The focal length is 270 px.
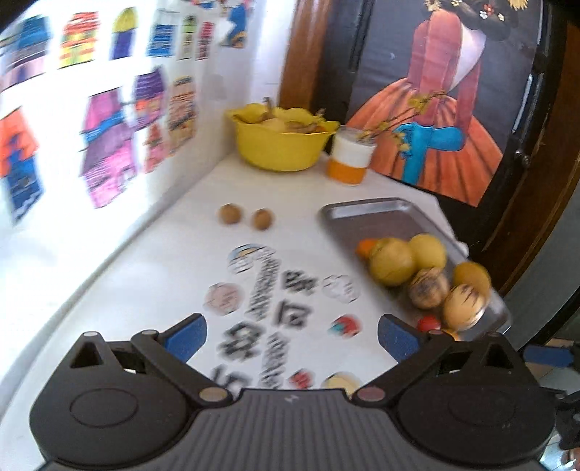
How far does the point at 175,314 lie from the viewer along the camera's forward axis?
0.227 meters

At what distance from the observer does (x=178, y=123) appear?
0.299m

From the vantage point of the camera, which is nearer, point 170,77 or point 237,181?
point 170,77

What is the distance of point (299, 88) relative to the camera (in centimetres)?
52.2

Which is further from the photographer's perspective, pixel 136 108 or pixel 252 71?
pixel 252 71

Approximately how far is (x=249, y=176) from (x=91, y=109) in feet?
1.057

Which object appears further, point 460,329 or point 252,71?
point 252,71

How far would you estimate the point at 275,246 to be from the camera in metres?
0.334

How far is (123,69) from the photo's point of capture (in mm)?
164

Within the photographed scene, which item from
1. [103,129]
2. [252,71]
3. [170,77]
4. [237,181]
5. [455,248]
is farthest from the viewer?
[252,71]

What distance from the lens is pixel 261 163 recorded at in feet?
1.541

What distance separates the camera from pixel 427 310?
289mm

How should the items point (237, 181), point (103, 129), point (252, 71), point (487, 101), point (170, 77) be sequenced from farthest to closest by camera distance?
1. point (487, 101)
2. point (252, 71)
3. point (237, 181)
4. point (170, 77)
5. point (103, 129)

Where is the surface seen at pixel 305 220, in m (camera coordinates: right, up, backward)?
(0.020, 0.046, -0.390)

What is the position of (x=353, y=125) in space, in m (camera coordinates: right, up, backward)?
(0.191, 0.391, -0.754)

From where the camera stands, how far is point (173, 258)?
0.278 meters

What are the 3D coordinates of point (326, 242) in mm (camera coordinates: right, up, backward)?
(46, 12, -360)

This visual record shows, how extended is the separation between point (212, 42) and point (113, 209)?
0.284 meters

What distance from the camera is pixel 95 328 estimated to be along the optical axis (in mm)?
181

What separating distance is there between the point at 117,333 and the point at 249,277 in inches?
5.87

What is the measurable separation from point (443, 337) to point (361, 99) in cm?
79.7

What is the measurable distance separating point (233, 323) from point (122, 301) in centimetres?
11.0

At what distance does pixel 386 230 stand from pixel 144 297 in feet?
1.136
